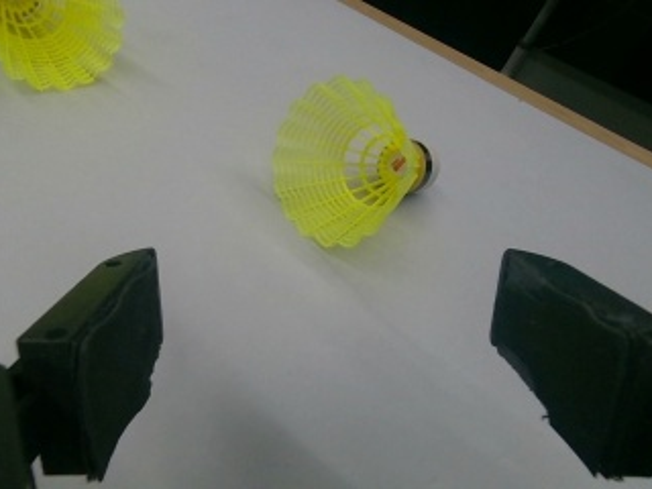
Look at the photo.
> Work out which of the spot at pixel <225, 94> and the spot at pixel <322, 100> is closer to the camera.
spot at pixel <322, 100>
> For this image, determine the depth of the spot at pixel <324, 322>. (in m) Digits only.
0.161
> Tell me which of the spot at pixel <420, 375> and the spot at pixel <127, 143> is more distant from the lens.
spot at pixel <127, 143>
